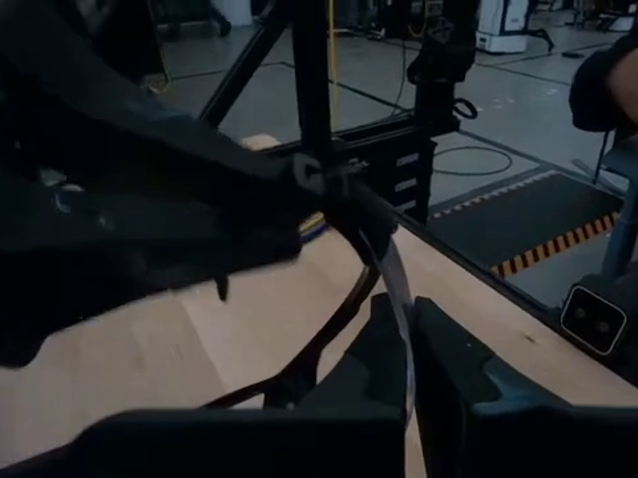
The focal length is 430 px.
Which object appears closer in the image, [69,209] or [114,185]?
[69,209]

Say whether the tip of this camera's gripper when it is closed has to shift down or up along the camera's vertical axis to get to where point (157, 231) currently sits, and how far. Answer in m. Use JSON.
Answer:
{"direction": "up", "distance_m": 0.022}

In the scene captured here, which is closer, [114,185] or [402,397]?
[402,397]

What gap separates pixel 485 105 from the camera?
3.469m

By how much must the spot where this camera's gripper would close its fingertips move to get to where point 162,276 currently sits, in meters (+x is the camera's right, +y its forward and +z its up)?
(-0.060, 0.004, 0.011)

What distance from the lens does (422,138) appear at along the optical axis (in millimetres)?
722

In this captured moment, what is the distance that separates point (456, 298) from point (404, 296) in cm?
30.6

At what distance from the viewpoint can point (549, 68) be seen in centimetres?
432.4

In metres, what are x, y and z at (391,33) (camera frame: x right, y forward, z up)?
(0.860, 5.020, 2.423)

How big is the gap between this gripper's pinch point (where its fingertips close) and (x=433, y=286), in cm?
31.0

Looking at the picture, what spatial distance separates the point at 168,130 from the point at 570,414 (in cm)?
10.6

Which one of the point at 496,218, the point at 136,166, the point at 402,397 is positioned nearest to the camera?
the point at 402,397

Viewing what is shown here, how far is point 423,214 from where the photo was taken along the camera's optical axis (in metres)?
0.787

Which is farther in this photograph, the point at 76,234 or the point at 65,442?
the point at 65,442

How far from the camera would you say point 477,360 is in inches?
2.68

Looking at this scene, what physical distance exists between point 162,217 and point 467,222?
198.4 cm

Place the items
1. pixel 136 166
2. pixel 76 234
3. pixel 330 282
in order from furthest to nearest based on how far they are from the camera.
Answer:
pixel 330 282 → pixel 136 166 → pixel 76 234

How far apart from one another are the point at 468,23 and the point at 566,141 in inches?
100.64

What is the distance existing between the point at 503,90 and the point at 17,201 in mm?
4351

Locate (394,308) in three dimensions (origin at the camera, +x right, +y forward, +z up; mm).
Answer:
(17, 94, -16)

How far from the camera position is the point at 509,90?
382.2 cm

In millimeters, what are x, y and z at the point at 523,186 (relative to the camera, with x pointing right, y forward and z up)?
(1099, 2220, 283)

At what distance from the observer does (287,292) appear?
16.11 inches

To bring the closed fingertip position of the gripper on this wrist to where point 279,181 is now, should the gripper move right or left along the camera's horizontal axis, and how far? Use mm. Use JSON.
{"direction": "left", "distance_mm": 31}

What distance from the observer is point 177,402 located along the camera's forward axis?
316mm

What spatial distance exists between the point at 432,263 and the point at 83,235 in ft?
1.231

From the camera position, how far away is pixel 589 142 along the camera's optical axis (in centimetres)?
269.4
